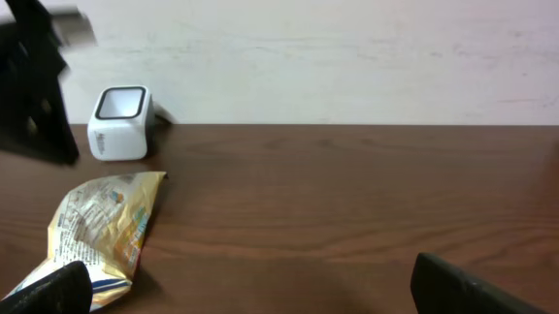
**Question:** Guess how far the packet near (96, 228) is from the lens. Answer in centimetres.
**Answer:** That's 30.2cm.

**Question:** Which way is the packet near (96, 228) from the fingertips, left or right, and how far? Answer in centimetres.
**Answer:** For the packet near (96, 228): 14.5cm left.

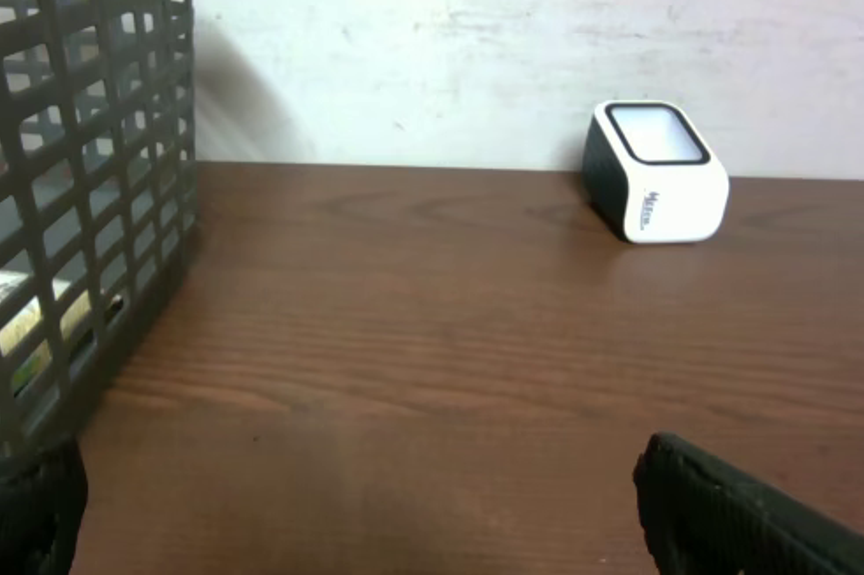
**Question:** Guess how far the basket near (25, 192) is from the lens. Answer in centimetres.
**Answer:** That's 21.5cm.

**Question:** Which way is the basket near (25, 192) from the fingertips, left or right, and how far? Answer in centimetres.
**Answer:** For the basket near (25, 192): 12.5cm left.

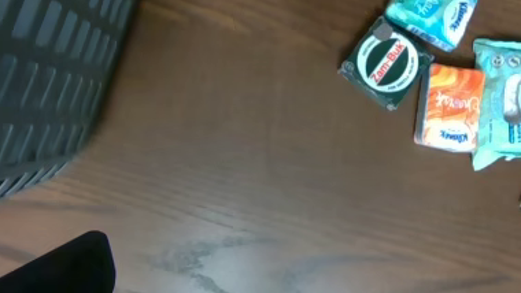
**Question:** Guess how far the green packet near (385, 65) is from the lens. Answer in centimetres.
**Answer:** That's 40.2cm.

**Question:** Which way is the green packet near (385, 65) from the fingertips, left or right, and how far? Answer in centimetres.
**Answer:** For the green packet near (385, 65): 5.6cm right.

